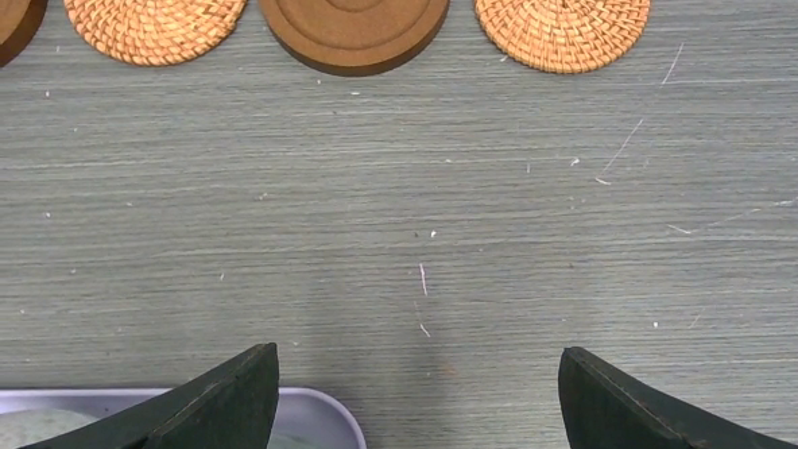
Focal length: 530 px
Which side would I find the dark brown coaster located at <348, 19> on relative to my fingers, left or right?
left
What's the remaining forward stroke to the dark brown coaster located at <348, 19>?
about 8.6 in
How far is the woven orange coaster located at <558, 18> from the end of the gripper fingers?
about 9.3 in
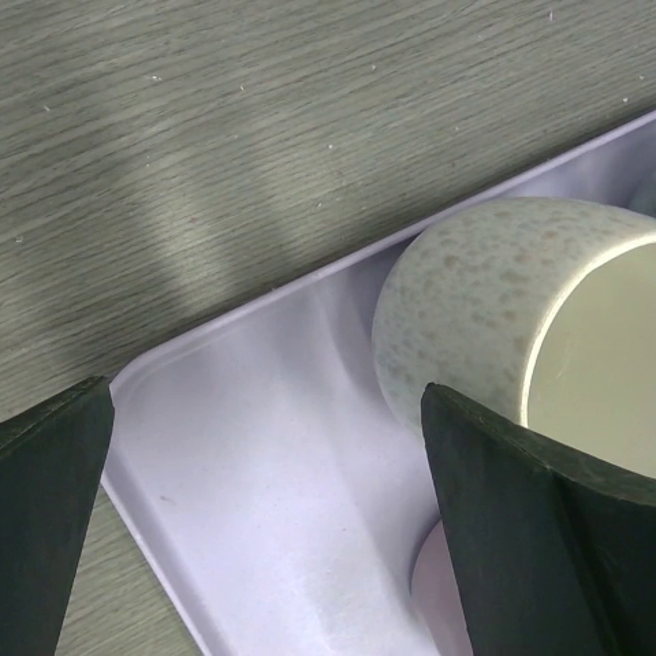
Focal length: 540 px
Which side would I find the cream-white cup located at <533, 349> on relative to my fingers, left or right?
right
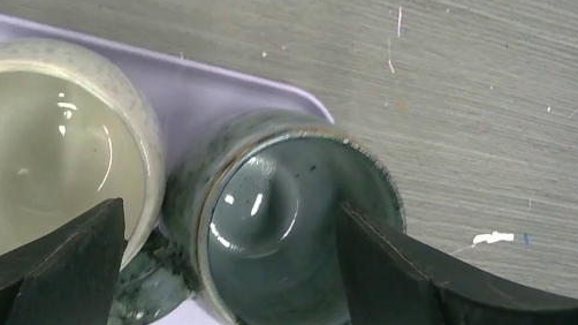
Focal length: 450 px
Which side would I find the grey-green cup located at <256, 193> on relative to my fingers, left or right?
right
